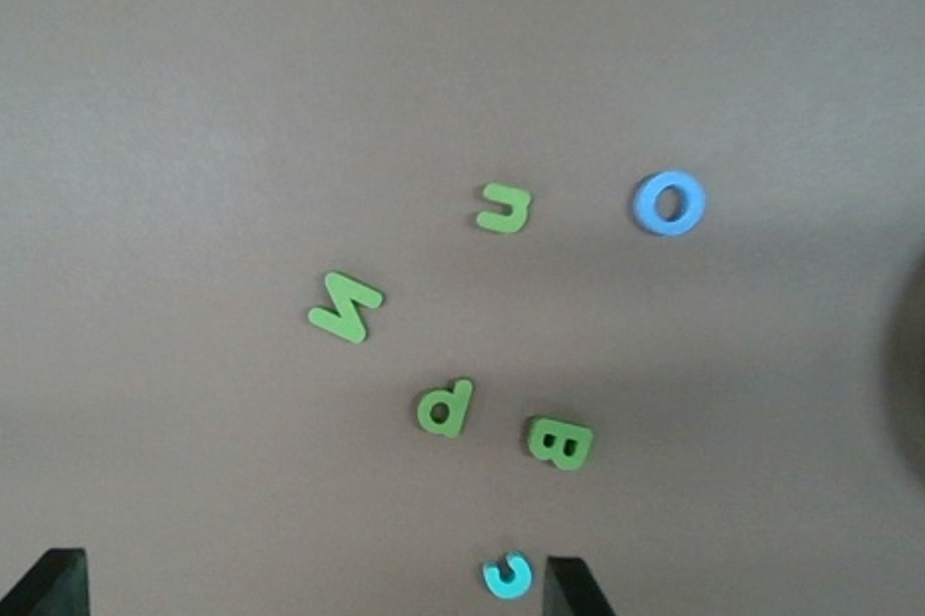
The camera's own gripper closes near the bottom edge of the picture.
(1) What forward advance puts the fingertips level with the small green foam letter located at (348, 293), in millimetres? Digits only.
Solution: 244
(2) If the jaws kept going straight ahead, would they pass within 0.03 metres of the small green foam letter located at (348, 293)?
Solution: nope
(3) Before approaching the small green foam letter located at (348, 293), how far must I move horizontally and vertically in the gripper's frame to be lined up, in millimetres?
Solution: right 1, up 45
